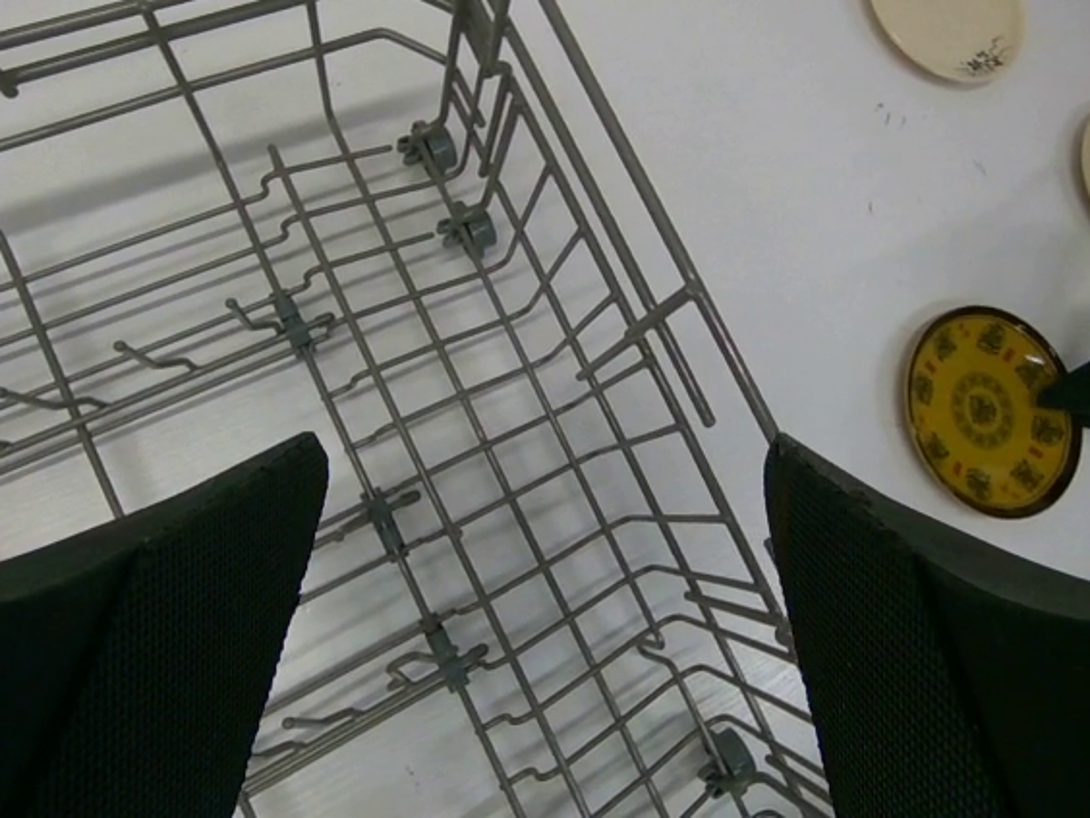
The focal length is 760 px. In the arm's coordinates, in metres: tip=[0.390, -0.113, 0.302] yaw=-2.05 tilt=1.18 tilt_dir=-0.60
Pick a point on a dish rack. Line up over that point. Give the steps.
Dish rack: at (538, 584)
Going straight down, the gripper lands at: (416, 531)
Error right in the image ≈ 0.070 m
Error up in the image ≈ -0.028 m
Image right, in the arm's axes = (cos(yaw), sin(yaw)) = (cos(-2.05), sin(-2.05)) = (-0.461, -0.887)
Image up, in the arm's axes = (-sin(yaw), cos(yaw)) = (0.887, -0.461)
Move = error right * image right + error up * image up = 0.070 * (-0.461, -0.887) + (-0.028) * (0.887, -0.461) = (-0.057, -0.049) m
Target = tip + move = (0.390, -0.113) + (-0.057, -0.049) = (0.333, -0.162) m
Distance to move = sqrt((-0.057)^2 + (-0.049)^2) = 0.075 m
Lined up already (within 0.02 m)? 0.075 >= 0.02, so no
